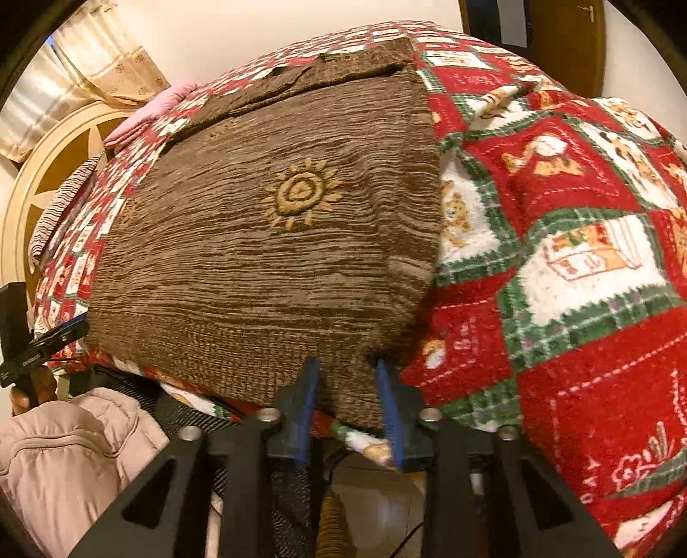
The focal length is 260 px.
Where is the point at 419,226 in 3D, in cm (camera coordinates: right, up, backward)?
(3.6, 3.4, -12.2)

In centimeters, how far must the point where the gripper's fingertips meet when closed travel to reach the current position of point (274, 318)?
4.7

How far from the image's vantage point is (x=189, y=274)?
0.546 ft

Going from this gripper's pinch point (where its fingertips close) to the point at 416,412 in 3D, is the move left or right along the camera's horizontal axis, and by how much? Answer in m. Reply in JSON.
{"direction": "right", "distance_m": 0.022}

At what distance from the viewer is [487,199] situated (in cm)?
11.9

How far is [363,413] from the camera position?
0.350ft

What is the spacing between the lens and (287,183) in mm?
163

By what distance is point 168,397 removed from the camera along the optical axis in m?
0.16

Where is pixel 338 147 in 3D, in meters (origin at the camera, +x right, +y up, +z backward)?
(-0.005, 0.099, -0.158)

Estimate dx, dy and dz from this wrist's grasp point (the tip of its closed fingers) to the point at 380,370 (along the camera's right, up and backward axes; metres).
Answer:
(0.013, 0.006, 0.026)

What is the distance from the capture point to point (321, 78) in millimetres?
251

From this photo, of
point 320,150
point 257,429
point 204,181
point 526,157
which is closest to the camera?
point 257,429

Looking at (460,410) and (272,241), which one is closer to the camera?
(460,410)

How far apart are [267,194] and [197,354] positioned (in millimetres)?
115

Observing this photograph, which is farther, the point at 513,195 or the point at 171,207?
the point at 171,207

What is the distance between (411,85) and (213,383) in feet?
0.93

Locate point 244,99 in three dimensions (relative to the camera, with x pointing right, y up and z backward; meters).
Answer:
(-0.156, 0.303, -0.302)

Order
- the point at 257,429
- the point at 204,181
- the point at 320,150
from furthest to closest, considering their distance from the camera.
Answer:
the point at 204,181 > the point at 320,150 > the point at 257,429

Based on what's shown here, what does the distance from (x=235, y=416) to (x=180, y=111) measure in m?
1.06

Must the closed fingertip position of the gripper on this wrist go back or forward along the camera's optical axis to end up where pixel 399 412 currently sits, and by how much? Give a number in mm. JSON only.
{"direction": "back", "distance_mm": 51}

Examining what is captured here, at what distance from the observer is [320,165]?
0.520ft

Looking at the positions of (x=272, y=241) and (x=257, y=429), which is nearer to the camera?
(x=257, y=429)

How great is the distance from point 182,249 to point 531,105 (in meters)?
0.30

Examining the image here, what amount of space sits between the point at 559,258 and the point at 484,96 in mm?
162

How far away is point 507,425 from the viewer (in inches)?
2.73

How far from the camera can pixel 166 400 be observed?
161 millimetres

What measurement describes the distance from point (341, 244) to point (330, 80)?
0.813 feet
